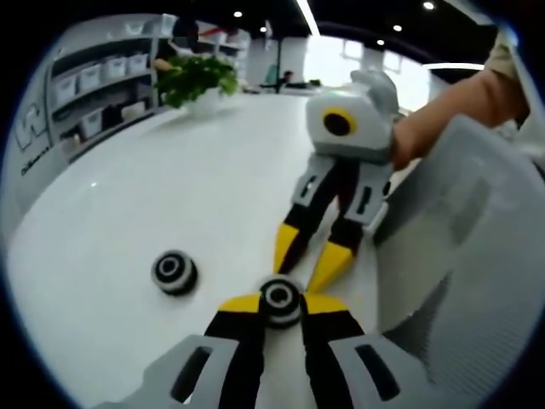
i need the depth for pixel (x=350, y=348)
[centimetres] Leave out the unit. 4.9
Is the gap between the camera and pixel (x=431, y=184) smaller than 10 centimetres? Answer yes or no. No
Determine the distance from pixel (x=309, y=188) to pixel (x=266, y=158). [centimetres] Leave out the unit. 19.9
